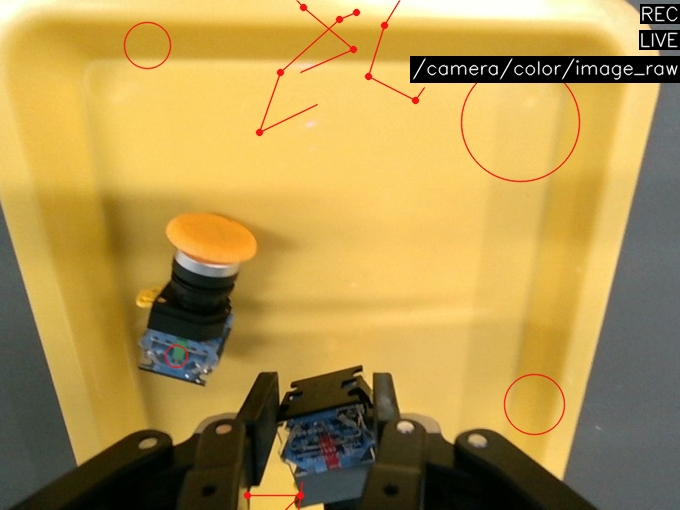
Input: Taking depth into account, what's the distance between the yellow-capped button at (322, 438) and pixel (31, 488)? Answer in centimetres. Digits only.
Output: 23.1
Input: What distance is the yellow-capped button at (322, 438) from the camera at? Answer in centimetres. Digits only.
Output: 14.4
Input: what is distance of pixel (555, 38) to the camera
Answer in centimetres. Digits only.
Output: 16.4
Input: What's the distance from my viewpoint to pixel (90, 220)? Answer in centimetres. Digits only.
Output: 18.9
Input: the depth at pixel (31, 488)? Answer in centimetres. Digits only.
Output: 25.4
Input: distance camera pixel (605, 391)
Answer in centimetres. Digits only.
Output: 25.2
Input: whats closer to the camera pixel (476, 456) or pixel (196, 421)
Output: pixel (476, 456)
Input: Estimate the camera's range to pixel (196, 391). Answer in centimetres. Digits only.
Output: 23.2
